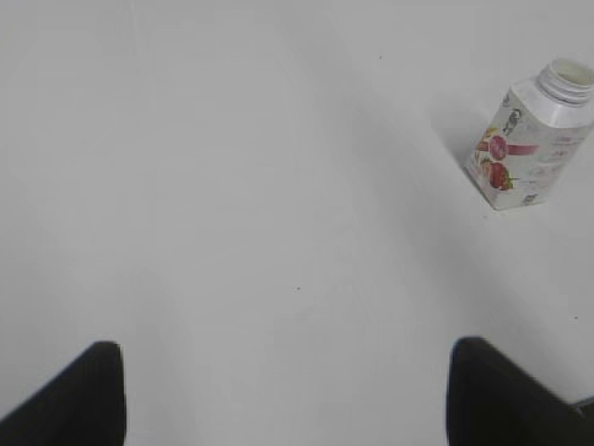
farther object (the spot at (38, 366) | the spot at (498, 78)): The spot at (498, 78).
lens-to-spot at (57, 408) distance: 91 mm.
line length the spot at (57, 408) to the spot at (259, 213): 383 mm.
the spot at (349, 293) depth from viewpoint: 434 mm.
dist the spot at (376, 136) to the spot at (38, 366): 338 mm.
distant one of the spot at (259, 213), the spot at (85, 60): The spot at (85, 60).
